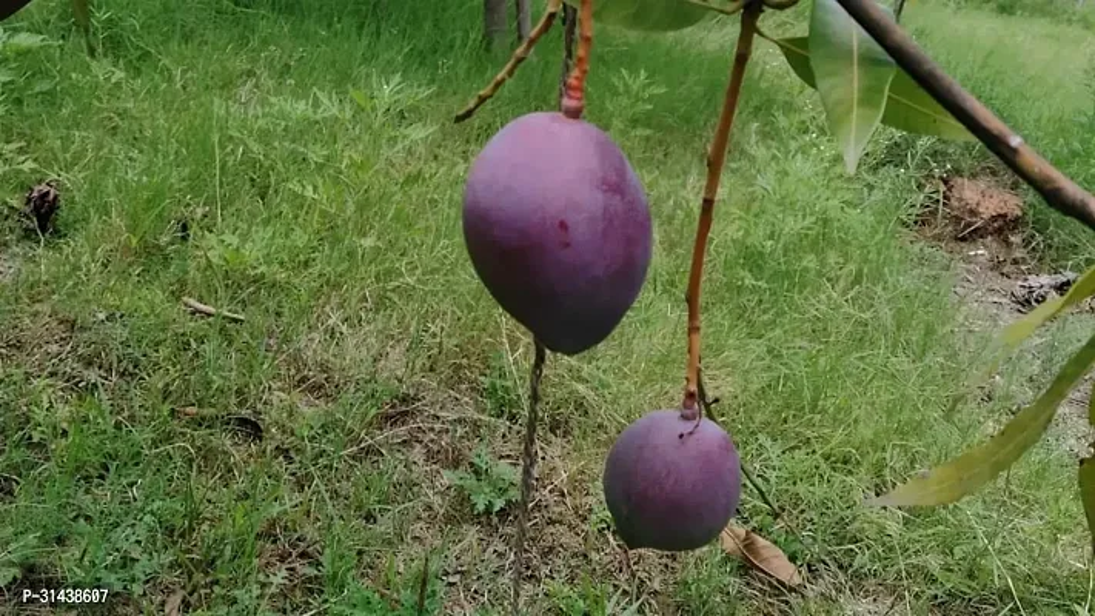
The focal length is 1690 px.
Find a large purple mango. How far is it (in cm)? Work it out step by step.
Pixel: (556, 230)
Edge pixels: (529, 116), (587, 347)
Apparent size = sqrt((587 - 529)**2 + (347 - 116)**2) = 238 px
Real size ~ 10.0 cm
Depth = focal length * real size / apparent size = 1690 * 10.0 / 238 = 71.0 cm
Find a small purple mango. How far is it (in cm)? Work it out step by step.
Pixel: (672, 482)
Edge pixels: (635, 549), (706, 418)
Apparent size = sqrt((706 - 635)**2 + (549 - 418)**2) = 149 px
Real size ~ 7.9 cm
Depth = focal length * real size / apparent size = 1690 * 7.9 / 149 = 89.6 cm
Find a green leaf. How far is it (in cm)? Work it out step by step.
Pixel: (897, 100)
Edge pixels: (769, 39), (975, 137)
Apparent size = sqrt((975 - 769)**2 + (137 - 39)**2) = 228 px
Real size ~ 11.1 cm
Depth = focal length * real size / apparent size = 1690 * 11.1 / 228 = 82.3 cm
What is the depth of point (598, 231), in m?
0.71
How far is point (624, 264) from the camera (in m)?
0.73
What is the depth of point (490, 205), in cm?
70.5
